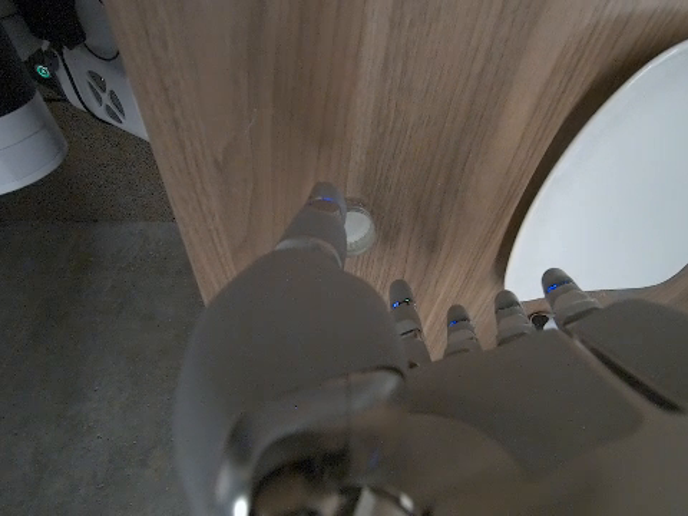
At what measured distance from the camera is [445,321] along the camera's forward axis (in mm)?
345

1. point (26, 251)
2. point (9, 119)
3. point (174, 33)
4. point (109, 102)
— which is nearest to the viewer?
point (174, 33)

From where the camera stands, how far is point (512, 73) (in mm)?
175

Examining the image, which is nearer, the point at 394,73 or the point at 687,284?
the point at 394,73

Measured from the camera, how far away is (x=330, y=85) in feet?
0.553

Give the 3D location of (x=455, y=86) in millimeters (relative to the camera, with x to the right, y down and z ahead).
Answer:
(62, -87, 176)

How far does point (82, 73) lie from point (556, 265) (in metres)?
0.882

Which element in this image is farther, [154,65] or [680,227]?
[680,227]

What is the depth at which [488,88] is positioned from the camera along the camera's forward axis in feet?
0.585

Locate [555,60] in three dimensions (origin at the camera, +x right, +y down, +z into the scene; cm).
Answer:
(11.8, -10.0, 17.3)

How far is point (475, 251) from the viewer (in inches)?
10.65

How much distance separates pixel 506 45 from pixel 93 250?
1263 millimetres

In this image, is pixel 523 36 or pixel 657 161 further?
pixel 657 161

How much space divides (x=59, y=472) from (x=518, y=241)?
3.317 ft

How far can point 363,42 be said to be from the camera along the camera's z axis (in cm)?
15.7

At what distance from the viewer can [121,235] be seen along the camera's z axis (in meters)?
1.113

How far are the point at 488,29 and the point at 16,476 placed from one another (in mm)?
1103

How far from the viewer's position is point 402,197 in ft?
0.727

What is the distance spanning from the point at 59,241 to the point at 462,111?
4.313ft

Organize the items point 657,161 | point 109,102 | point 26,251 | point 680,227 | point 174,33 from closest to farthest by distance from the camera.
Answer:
point 174,33
point 657,161
point 680,227
point 109,102
point 26,251

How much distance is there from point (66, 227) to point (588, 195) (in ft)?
4.592

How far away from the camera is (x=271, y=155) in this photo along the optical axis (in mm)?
191

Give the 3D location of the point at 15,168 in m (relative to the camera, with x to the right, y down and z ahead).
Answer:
(-0.336, -0.083, 0.360)
